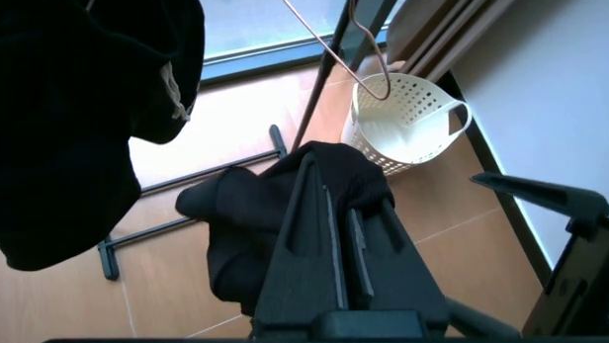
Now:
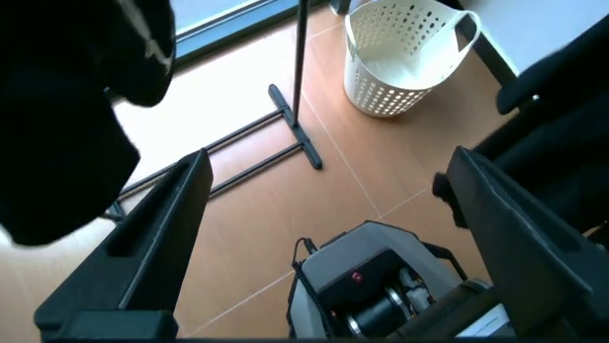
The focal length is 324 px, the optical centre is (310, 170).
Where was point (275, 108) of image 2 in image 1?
[272, 148]
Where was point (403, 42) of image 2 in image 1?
[402, 112]
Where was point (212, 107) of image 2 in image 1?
[212, 135]
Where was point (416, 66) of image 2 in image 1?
[410, 135]
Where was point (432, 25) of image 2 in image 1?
[430, 104]
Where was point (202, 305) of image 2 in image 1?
[161, 329]
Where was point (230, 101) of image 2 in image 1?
[231, 133]
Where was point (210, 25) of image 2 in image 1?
[227, 57]
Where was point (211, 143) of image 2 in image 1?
[204, 170]
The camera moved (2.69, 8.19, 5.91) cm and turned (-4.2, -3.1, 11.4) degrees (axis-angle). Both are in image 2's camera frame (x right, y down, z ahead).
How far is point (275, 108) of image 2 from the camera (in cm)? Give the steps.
Match in image 1: (272, 148)
Lens distortion: small
Corrected for the turn = (272, 148) rotated by (4.2, 3.1, -11.4) degrees = (283, 131)
Shift in y = 131 − 108 = 23 px
Pixels from centre = 131 − 170 = -39 px
Depth = (focal length × move down − pixels from centre × move ahead) ÷ shift = (324 × 8.19 − (-39) × 5.91) ÷ 23 = (2653.56 − (-230.49)) ÷ 23 = 2884.05 ÷ 23 = 125.4 cm
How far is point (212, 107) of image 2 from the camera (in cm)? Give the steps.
Match in image 1: (212, 135)
Lens distortion: small
Corrected for the turn = (212, 135) rotated by (4.2, 3.1, -11.4) degrees = (223, 130)
Shift in y = 130 − 107 = 23 px
Pixels from centre = 130 − 170 = -40 px
Depth = (focal length × move down − pixels from centre × move ahead) ÷ shift = (324 × 8.19 − (-40) × 5.91) ÷ 23 = (2653.56 − (-236.4)) ÷ 23 = 2889.96 ÷ 23 = 125.7 cm
